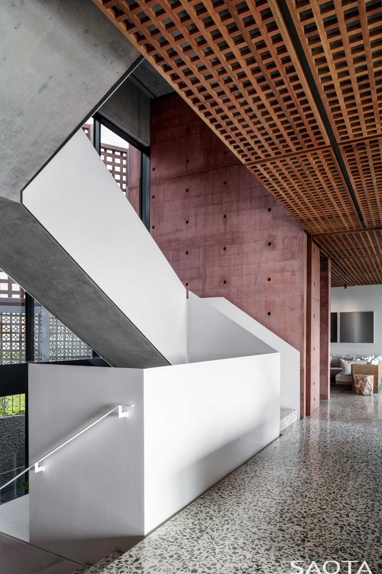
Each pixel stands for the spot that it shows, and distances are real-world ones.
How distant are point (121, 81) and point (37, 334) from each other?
12.7 feet

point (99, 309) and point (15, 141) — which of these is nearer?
point (15, 141)

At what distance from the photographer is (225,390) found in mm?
4121

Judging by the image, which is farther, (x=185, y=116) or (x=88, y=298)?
(x=185, y=116)

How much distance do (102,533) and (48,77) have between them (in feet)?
9.96

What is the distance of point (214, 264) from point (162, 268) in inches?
136

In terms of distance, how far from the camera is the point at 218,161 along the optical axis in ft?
26.3

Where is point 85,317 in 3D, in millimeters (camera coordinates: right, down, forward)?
(-973, 283, 3730)

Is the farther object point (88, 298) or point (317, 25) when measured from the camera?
point (88, 298)

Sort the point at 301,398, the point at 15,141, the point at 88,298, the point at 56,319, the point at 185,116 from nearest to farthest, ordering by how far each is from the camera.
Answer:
1. the point at 15,141
2. the point at 88,298
3. the point at 56,319
4. the point at 301,398
5. the point at 185,116

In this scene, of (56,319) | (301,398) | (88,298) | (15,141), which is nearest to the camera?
(15,141)

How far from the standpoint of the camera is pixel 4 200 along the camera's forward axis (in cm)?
250

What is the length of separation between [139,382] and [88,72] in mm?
2040

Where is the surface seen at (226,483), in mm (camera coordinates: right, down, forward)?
(342, 1876, 3855)

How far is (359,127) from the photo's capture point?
11.1ft

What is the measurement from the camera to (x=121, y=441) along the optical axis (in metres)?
2.97

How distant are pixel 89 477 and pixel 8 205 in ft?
6.82

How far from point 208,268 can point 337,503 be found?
5.19 metres

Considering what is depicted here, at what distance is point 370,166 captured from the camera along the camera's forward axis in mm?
4109

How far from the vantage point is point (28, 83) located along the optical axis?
210cm

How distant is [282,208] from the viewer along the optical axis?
7184 mm

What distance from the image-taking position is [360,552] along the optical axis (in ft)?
8.51

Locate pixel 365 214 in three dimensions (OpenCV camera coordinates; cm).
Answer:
(249, -104, 578)
